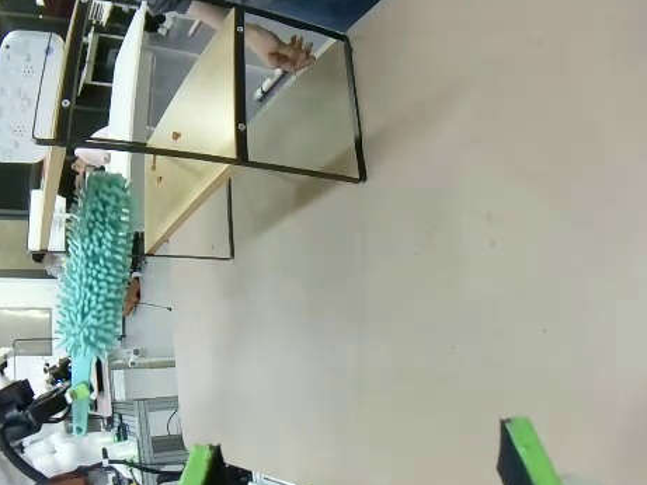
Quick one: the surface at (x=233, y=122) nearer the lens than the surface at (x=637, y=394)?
no

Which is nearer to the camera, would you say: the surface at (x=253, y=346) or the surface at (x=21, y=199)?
the surface at (x=253, y=346)

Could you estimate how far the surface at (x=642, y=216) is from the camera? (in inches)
12.0in

